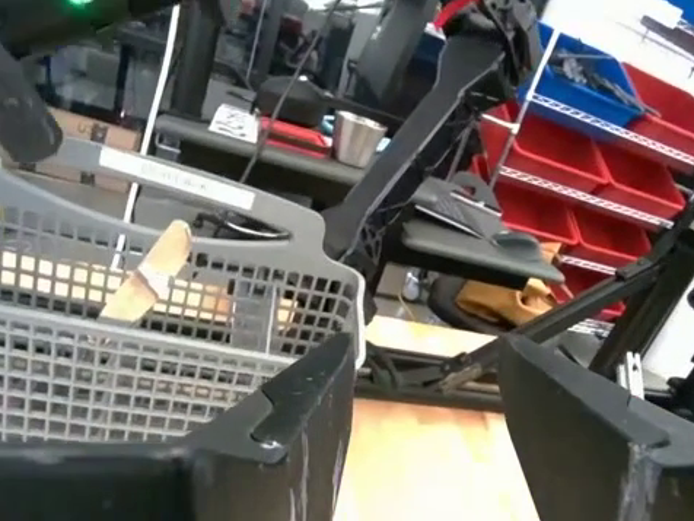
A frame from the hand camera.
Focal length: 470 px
(1) How do the spot at pixel (471, 460) and the spot at pixel (210, 383) compare, which is closer to the camera? Format: JSON
Solution: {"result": "spot at pixel (210, 383)"}
(2) How do the spot at pixel (35, 266) and the spot at pixel (474, 83) compare, which is closer to the camera? Format: JSON
Solution: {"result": "spot at pixel (35, 266)"}
(3) How do the spot at pixel (426, 237) and the spot at pixel (337, 399) compare, which is closer to the camera? Format: JSON
Solution: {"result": "spot at pixel (337, 399)"}
(4) Please compute the straight-line distance between the spot at pixel (210, 383) and the spot at pixel (35, 266). Report lengths in centimeters. Format: JSON
Solution: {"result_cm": 15.6}
(5) From the camera, how far is the spot at pixel (650, 146) (centimeters)? Format: JSON
Solution: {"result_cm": 213.5}
(6) Now find how far the spot at pixel (337, 399) is from the spot at pixel (426, 237). Report lengths in centimeters. Format: JSON
Solution: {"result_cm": 79.1}
